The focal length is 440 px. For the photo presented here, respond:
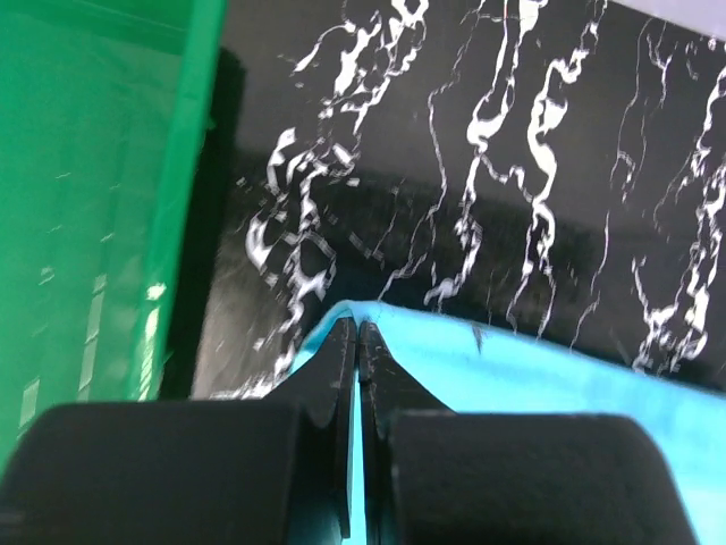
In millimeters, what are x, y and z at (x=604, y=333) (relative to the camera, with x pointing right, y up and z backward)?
(164, -39, -301)

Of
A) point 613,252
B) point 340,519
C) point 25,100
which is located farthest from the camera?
point 613,252

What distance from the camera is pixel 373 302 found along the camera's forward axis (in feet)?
0.881

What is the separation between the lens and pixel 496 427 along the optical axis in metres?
0.033

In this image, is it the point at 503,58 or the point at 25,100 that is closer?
the point at 25,100

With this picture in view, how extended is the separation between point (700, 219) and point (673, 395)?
125 millimetres

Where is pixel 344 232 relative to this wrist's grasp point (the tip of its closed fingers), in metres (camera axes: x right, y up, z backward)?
(-0.010, 0.045, -0.112)

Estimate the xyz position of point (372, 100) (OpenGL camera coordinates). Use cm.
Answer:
(0.5, 10.2, -25.6)

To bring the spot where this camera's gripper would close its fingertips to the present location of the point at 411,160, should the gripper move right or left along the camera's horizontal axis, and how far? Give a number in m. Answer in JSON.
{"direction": "right", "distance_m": 0.030}

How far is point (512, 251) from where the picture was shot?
11.11 inches

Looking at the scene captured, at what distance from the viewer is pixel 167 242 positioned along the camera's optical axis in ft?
0.608

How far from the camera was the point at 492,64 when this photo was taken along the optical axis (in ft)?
0.877

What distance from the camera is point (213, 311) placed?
0.251m

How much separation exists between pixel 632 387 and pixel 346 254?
0.217 m

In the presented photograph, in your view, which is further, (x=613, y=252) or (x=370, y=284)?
(x=613, y=252)

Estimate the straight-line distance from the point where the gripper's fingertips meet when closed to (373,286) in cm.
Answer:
11.9

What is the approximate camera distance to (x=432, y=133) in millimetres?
265

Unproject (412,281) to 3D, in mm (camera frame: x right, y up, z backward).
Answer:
(29, -3, -272)

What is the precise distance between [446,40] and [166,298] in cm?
21.3

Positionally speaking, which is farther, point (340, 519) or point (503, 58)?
point (503, 58)

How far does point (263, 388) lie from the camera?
0.261 meters

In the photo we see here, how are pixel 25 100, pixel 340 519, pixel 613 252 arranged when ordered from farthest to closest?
1. pixel 613 252
2. pixel 25 100
3. pixel 340 519

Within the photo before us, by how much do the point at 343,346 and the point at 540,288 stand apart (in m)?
0.211

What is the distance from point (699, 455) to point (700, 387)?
0.161 feet

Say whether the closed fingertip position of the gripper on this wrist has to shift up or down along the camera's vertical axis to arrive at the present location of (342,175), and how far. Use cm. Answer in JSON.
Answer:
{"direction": "up", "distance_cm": 7.8}

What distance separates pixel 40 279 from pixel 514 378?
0.900ft

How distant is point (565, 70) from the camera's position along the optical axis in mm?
277
